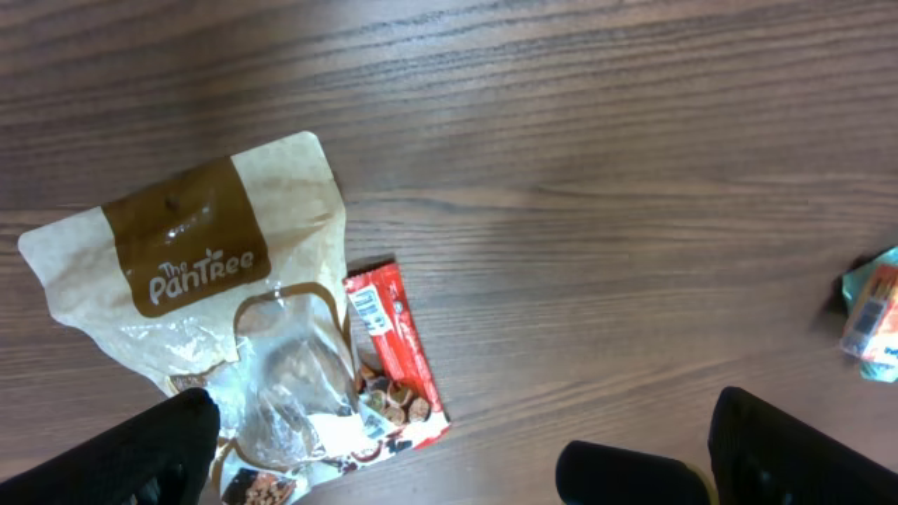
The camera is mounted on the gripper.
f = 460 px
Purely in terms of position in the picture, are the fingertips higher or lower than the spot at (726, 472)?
higher
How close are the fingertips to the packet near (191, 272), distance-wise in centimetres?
18.6
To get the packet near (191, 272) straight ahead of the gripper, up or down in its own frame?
down
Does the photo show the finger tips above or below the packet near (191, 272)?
below
